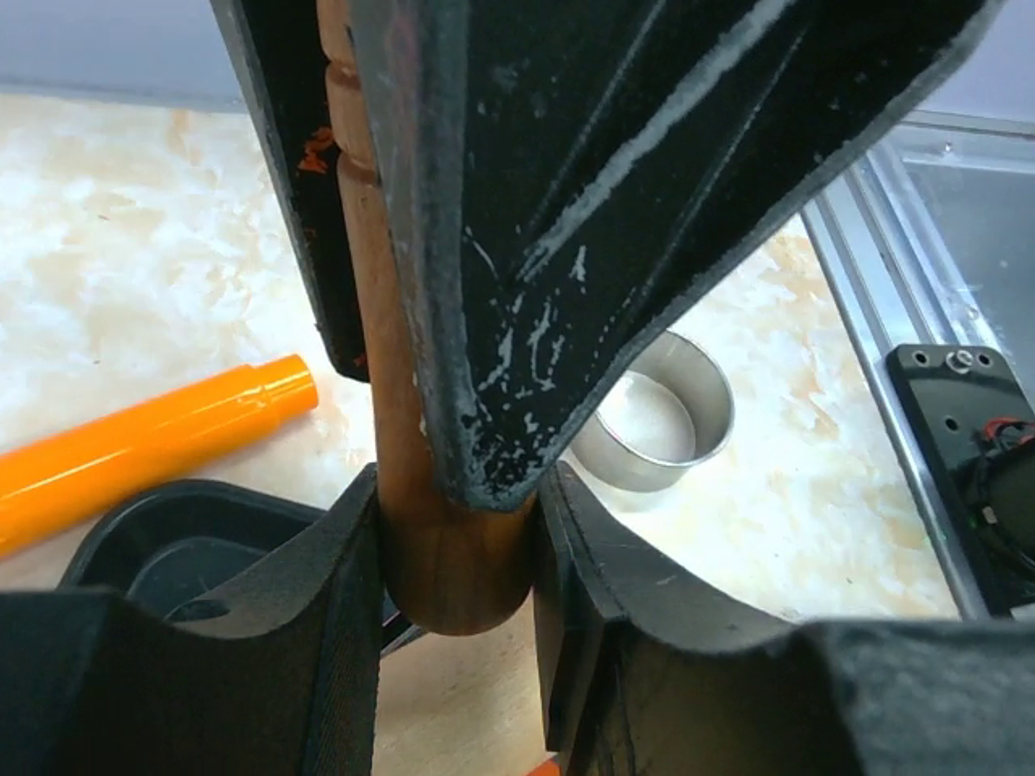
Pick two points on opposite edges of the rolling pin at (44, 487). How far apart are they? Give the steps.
True size ≈ 3.3 cm
Endpoints: (29, 445), (60, 530)
Size in pixels = √((60 - 29)² + (530 - 445)²) = 90 px
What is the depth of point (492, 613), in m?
0.124
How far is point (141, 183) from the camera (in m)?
0.357
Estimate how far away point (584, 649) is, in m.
0.098
